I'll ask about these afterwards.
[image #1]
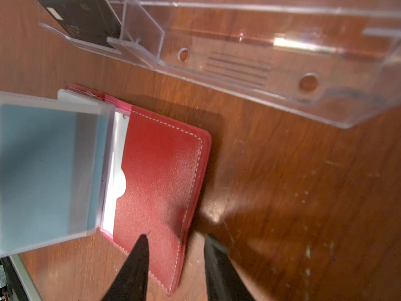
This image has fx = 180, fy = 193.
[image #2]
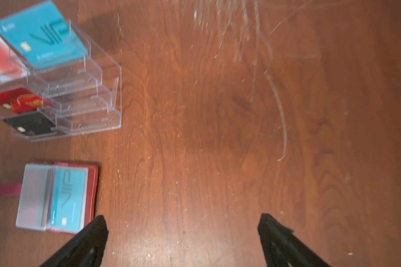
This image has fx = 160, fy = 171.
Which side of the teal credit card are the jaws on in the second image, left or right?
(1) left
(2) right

2

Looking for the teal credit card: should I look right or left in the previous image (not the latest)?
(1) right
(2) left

2

